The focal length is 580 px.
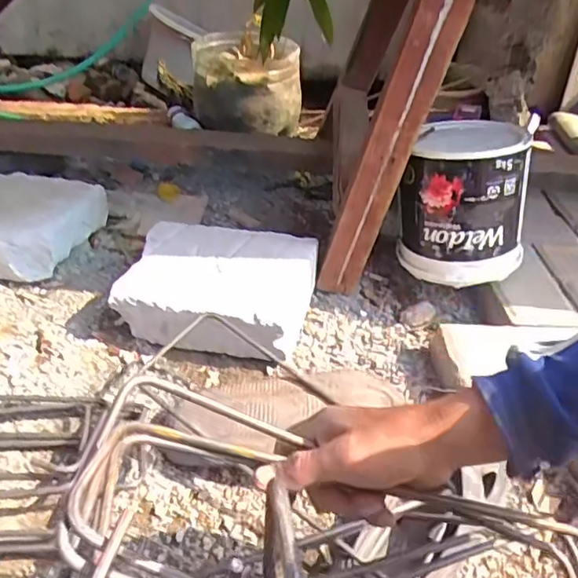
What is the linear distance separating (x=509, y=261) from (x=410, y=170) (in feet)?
0.625

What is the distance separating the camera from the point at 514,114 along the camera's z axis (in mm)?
1401

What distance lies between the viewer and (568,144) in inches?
52.22

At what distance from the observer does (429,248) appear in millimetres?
790

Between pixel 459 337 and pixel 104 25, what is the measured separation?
1.325 meters

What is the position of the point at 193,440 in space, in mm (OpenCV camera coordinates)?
(-61, 96, 367)

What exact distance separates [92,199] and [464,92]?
1.060m

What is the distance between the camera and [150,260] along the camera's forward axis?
30.56 inches

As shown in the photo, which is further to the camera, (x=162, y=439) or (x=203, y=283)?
(x=203, y=283)

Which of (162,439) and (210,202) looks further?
(210,202)

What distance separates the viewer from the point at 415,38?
619 millimetres

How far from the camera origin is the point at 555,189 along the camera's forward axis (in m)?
1.003

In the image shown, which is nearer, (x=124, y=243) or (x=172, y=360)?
(x=172, y=360)

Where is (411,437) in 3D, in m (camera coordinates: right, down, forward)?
(0.076, 0.092, 0.358)

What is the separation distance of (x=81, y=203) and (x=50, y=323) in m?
0.196

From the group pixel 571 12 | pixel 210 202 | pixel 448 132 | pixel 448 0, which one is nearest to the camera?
pixel 448 0

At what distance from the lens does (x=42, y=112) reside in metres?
1.313

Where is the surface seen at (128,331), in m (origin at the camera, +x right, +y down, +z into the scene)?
(-0.214, 0.056, 0.773)

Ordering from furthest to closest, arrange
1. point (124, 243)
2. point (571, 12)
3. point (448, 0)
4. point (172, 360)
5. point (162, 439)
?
1. point (571, 12)
2. point (124, 243)
3. point (172, 360)
4. point (448, 0)
5. point (162, 439)

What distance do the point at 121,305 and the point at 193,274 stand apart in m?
0.100

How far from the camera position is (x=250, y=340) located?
685 millimetres

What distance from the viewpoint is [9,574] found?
1.728 ft

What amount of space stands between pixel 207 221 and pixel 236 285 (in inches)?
10.73
